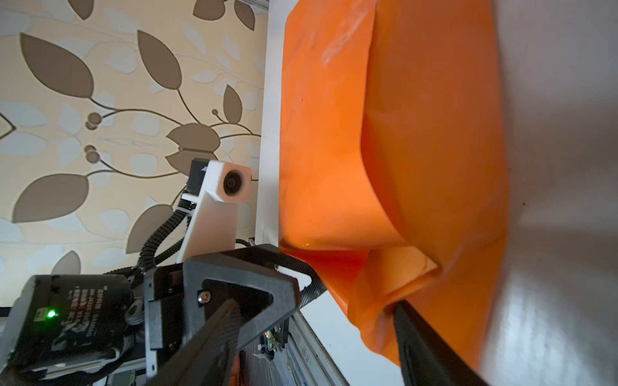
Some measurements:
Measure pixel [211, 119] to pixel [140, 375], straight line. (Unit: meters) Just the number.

0.623

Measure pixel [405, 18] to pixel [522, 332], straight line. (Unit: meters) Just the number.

0.142

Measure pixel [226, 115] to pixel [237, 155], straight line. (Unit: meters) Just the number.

0.121

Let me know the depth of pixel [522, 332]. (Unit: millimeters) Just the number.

100

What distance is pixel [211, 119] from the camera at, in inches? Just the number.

26.3

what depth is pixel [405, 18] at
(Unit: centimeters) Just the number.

8.8

